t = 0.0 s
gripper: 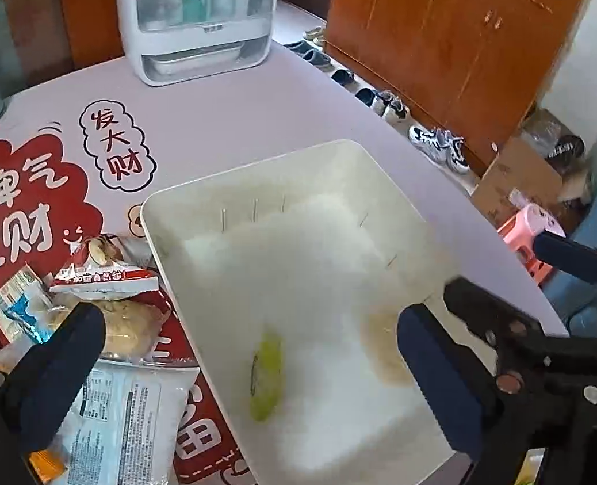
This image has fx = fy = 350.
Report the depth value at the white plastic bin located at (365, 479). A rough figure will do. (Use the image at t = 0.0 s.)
0.26 metres.

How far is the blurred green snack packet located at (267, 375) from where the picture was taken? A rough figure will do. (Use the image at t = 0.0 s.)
0.30 metres.

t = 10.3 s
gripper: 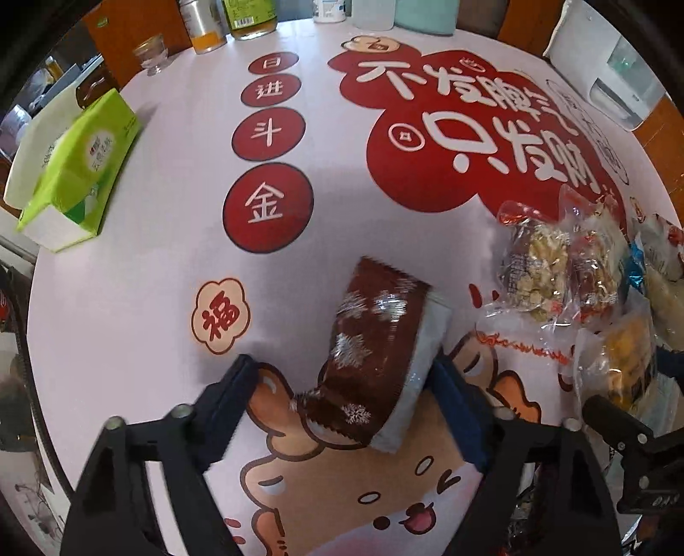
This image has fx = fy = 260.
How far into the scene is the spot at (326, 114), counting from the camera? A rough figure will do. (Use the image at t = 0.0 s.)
0.54 metres.

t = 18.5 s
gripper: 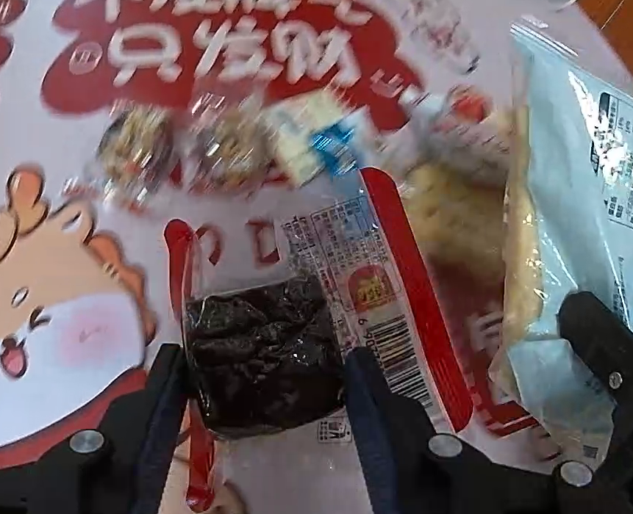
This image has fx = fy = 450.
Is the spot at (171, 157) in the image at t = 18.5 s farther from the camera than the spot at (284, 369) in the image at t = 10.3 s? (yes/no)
Yes.

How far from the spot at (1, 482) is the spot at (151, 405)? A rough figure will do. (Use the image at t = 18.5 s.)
0.04 metres.

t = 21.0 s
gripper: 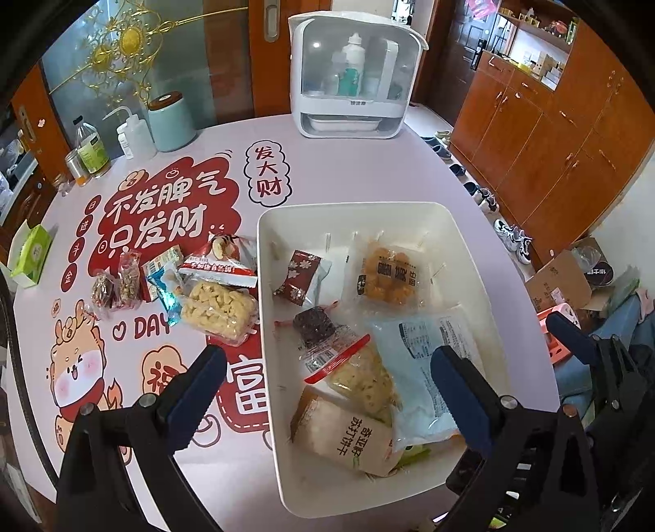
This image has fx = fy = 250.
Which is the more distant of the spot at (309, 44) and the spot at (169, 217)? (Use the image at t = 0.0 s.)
The spot at (309, 44).

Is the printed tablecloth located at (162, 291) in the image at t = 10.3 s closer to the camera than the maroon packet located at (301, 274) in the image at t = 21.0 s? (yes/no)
Yes.

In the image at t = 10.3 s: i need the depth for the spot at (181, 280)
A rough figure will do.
0.13 metres.

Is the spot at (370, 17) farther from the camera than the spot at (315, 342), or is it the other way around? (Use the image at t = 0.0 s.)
The spot at (370, 17).

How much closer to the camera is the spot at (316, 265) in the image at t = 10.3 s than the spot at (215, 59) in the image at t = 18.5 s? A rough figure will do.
0.19 metres.

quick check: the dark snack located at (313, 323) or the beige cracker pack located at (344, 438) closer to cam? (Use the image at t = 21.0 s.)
The beige cracker pack.

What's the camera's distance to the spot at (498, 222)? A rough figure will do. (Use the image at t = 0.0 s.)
1.48 metres.

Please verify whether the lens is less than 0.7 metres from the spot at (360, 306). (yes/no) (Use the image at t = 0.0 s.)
Yes.

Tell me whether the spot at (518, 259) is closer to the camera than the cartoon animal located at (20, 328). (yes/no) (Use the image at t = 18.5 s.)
Yes.

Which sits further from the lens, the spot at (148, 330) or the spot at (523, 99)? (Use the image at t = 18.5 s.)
The spot at (148, 330).

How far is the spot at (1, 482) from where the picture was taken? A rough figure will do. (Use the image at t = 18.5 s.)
0.06 metres.

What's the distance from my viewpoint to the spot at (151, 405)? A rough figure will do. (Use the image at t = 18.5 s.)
0.09 metres.

